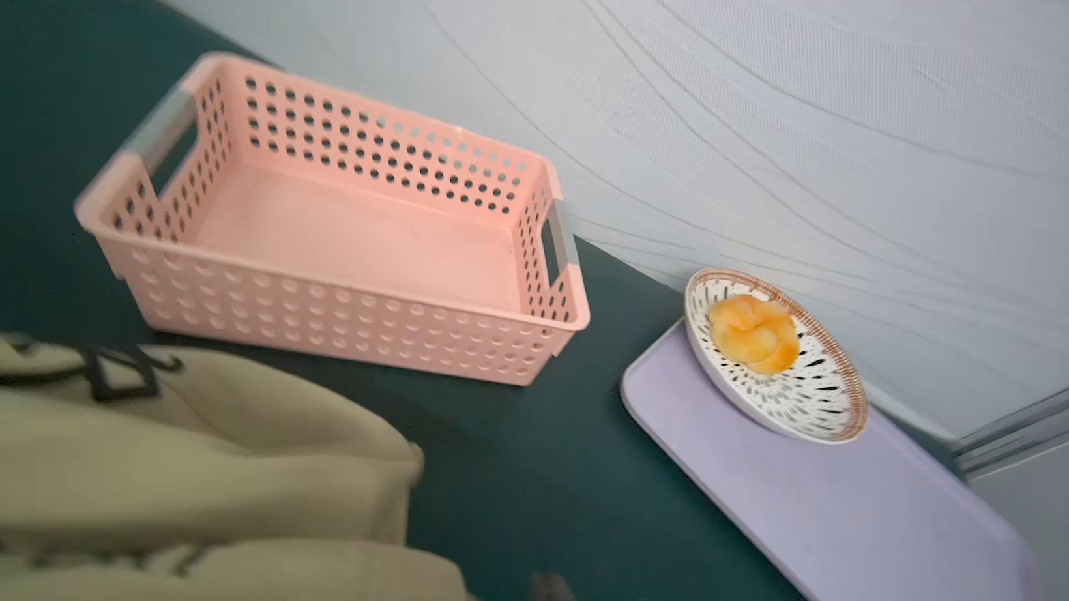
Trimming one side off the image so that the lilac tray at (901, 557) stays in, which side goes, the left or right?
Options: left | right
left
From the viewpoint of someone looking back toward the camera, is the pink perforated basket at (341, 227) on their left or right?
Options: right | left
right
